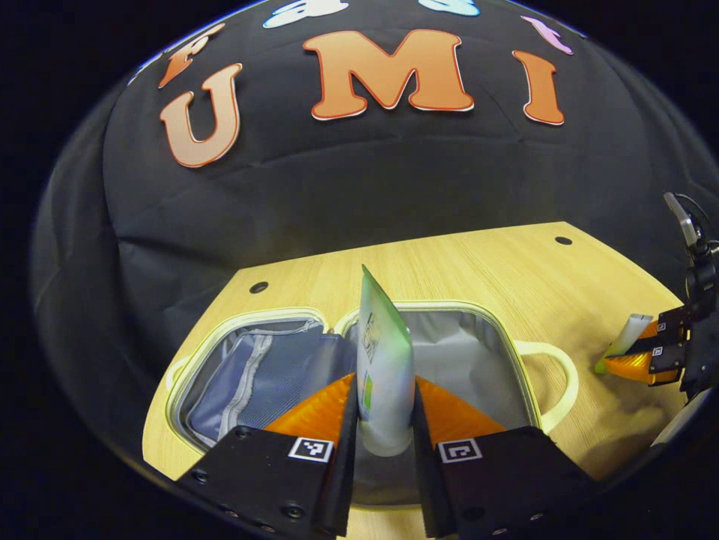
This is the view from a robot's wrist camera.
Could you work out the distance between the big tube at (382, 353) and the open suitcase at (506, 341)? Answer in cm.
It's about 22.4 centimeters.
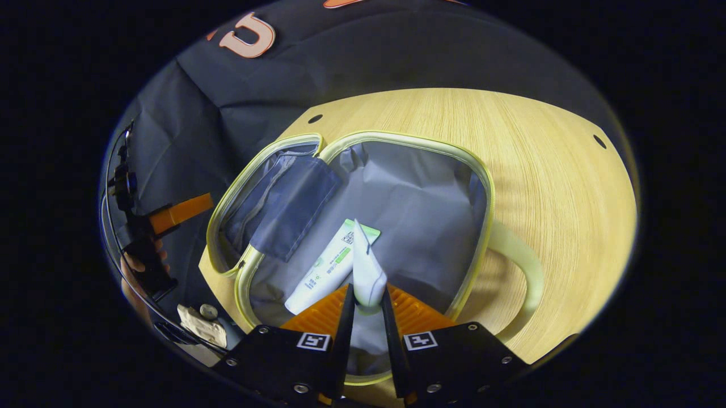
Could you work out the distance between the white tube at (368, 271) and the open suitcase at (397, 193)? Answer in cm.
It's about 14.1 centimeters.
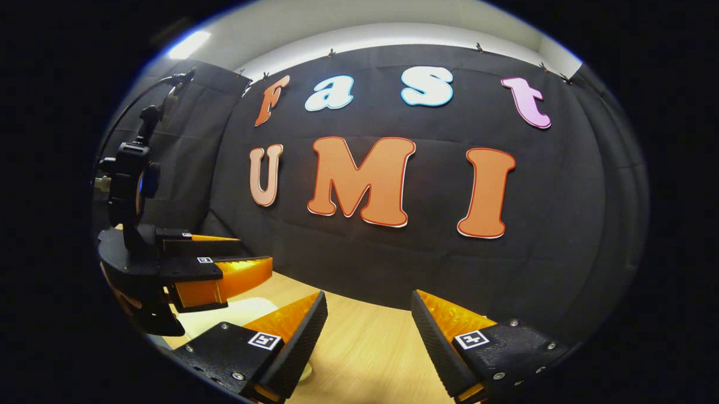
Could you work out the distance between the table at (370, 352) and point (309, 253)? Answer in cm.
It's about 44.9 centimeters.
